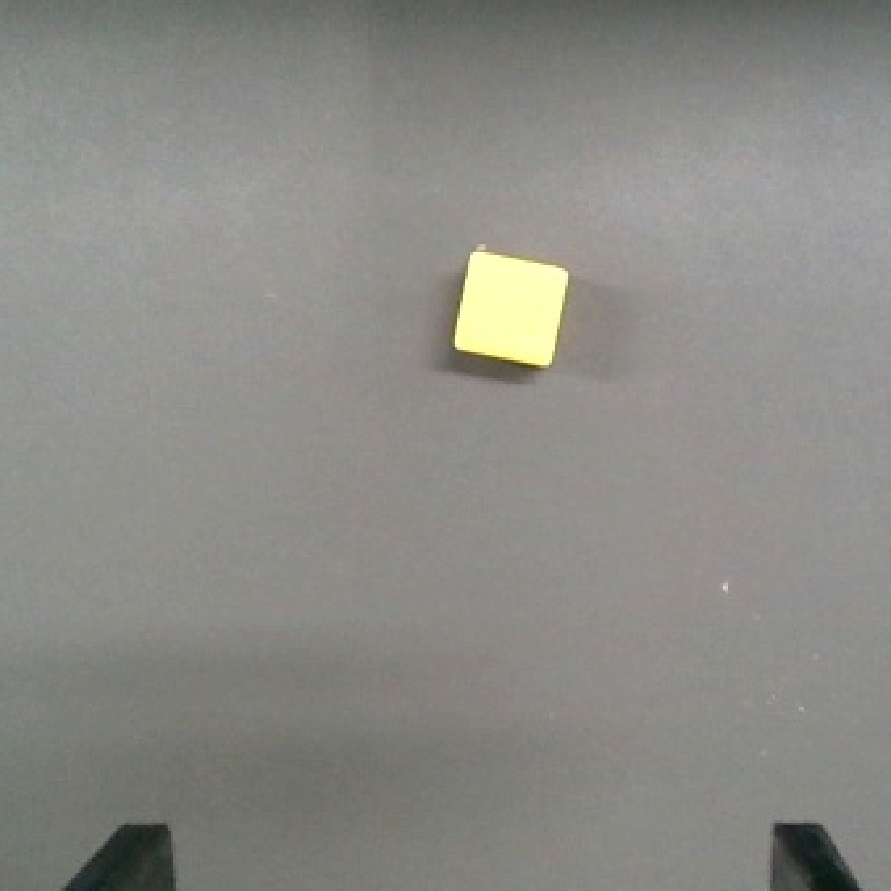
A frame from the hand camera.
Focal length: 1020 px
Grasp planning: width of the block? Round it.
Something like 0.05m.
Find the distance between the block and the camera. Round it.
I'd say 0.51m.
